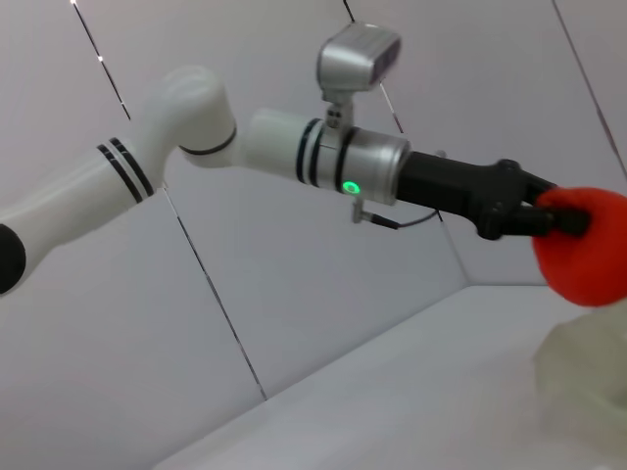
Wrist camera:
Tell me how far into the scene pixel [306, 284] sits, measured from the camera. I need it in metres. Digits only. 0.964
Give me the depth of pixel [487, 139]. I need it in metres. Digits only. 0.822
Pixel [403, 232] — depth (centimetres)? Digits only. 101.1
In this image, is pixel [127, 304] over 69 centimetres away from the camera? Yes
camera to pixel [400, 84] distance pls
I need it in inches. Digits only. 37.4
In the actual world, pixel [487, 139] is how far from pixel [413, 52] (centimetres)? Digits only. 17.6
